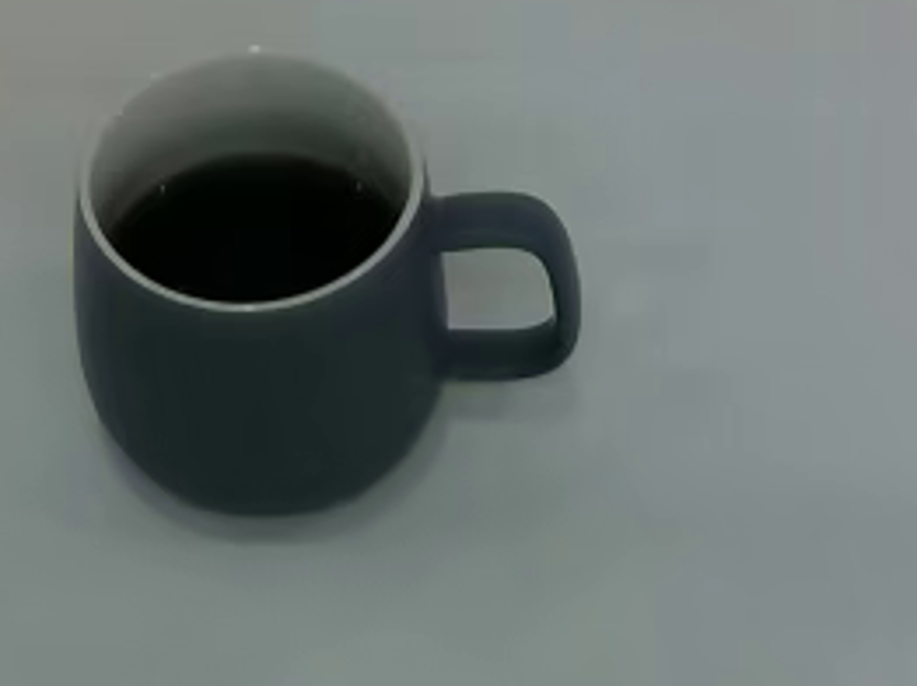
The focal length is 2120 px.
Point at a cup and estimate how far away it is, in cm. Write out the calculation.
Pixel: (250, 180)
Endpoints: (175, 75), (408, 445)
Apparent size = √((408 − 175)² + (445 − 75)²) = 437 px
True size ≈ 11.1 cm
Depth = focal length × true size / apparent size = 2120 × 11.1 / 437 = 53.8 cm
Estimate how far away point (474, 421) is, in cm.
58.9
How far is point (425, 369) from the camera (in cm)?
55.3
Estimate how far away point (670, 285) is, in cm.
61.5
